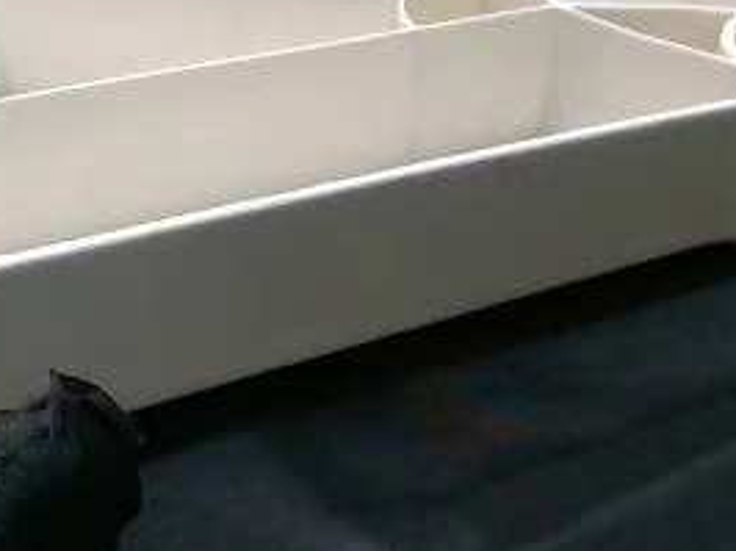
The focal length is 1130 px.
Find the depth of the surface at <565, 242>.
227 mm

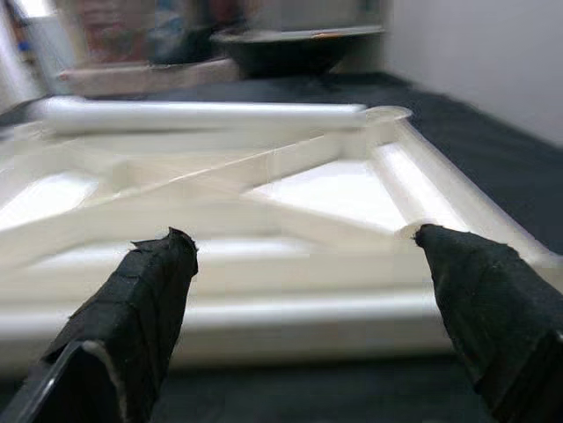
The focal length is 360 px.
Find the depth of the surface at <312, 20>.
879 mm

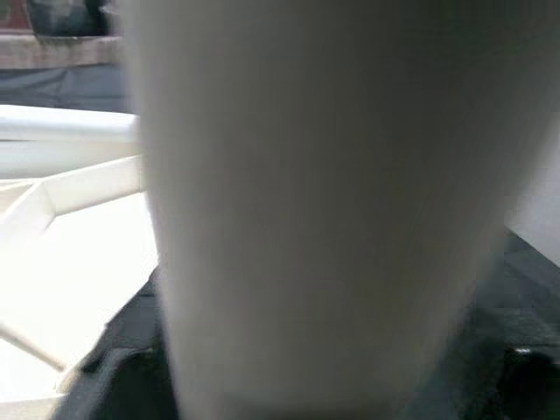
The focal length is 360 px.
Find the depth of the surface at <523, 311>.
64 mm

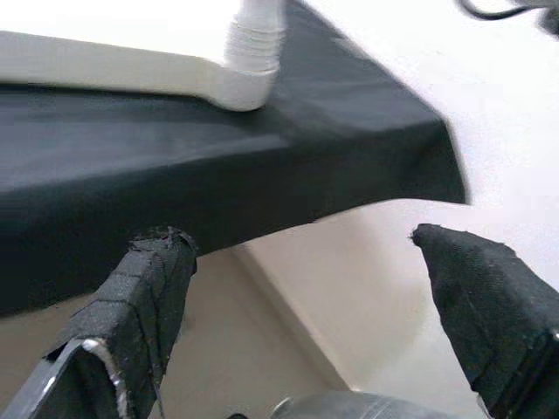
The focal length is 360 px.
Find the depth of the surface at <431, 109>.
472 mm

